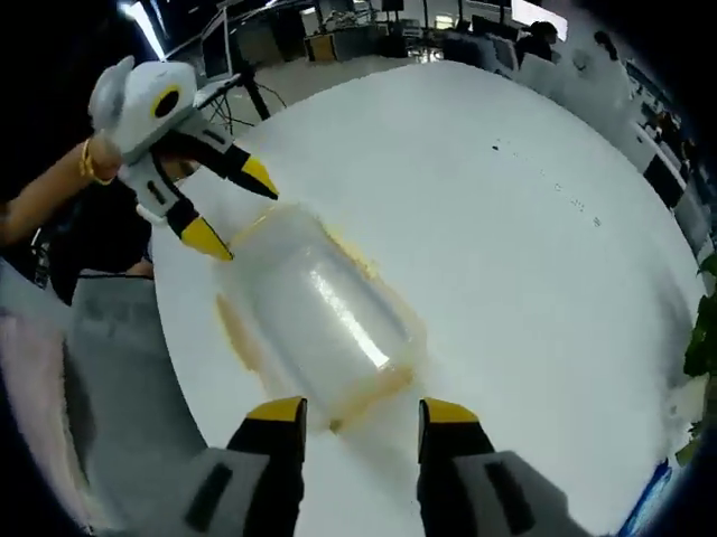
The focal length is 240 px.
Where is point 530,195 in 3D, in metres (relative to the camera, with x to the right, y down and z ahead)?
(0.238, -0.127, 0.247)

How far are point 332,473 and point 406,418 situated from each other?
3.45 inches

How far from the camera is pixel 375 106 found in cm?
39.1

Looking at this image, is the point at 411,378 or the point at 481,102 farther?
the point at 481,102

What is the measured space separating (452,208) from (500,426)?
24.1 cm

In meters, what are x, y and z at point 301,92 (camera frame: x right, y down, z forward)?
(-0.735, -2.476, 2.176)

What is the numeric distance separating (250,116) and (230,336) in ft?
9.589

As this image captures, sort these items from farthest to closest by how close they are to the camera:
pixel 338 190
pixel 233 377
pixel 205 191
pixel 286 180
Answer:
1. pixel 205 191
2. pixel 286 180
3. pixel 338 190
4. pixel 233 377

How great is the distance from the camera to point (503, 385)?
172 millimetres

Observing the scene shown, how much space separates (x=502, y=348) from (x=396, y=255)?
0.142 m

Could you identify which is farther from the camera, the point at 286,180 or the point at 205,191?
the point at 205,191

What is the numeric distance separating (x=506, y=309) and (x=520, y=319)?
0.060 feet

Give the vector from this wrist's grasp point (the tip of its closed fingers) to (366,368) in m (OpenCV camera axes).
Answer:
(-0.005, 0.018, 0.074)

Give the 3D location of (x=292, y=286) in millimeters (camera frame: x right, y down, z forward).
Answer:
(-72, 1, 247)

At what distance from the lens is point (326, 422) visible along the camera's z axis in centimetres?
18.7

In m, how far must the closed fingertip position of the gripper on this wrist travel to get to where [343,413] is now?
0.088

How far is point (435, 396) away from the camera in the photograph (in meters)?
0.181

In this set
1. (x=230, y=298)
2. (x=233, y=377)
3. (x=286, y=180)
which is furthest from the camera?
(x=286, y=180)

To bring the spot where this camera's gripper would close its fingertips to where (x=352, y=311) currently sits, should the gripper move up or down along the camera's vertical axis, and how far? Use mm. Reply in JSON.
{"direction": "up", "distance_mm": 31}

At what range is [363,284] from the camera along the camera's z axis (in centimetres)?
23.4

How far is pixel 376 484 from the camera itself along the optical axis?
15.5cm

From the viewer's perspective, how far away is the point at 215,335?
241 mm

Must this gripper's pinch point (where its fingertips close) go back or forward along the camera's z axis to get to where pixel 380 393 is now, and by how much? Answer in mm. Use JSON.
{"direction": "forward", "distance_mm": 63}

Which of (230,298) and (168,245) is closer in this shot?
(230,298)

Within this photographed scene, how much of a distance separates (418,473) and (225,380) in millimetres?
218

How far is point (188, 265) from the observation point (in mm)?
297

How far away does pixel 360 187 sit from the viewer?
0.289 m
